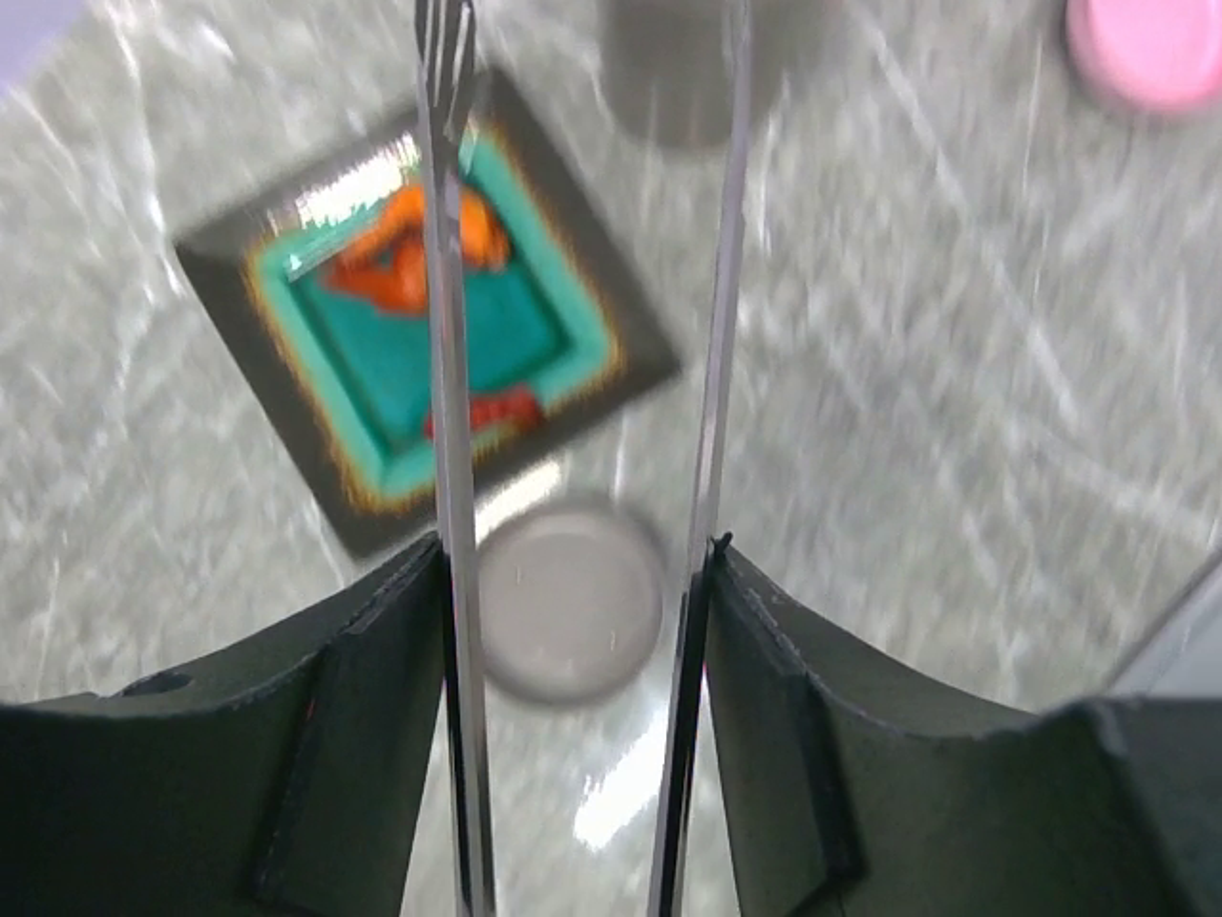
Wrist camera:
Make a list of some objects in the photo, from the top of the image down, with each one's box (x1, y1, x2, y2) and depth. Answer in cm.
1. gray cup: [600, 0, 827, 149]; 43.0 cm
2. orange toy: [338, 183, 510, 269]; 39.7 cm
3. orange toy: [325, 239, 428, 317]; 40.5 cm
4. gray round lid: [479, 499, 663, 703]; 41.2 cm

